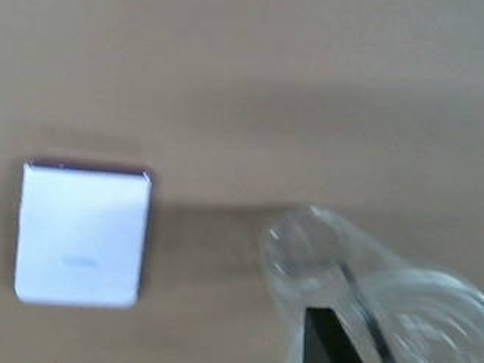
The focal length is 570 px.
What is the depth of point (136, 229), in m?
0.35
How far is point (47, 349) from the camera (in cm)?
37.0
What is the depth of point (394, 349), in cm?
24.0
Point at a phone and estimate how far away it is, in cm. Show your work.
Pixel: (81, 235)
Endpoints: (77, 306), (87, 164)
Size in the image = √((87 - 77)² + (306 - 164)²) = 142 px
Real size ≈ 8.9 cm
Distance from the camera = focal length · real size / size in the image = 570 · 8.9 / 142 = 35.7 cm
